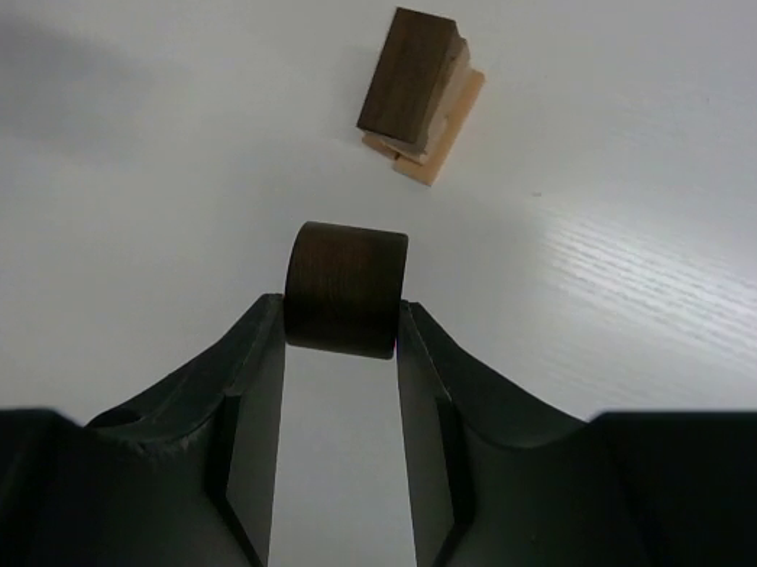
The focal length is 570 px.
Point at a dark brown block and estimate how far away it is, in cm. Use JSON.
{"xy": [423, 45], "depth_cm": 26.0}
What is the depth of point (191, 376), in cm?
9.0
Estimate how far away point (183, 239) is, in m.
0.41
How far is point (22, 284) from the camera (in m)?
0.45
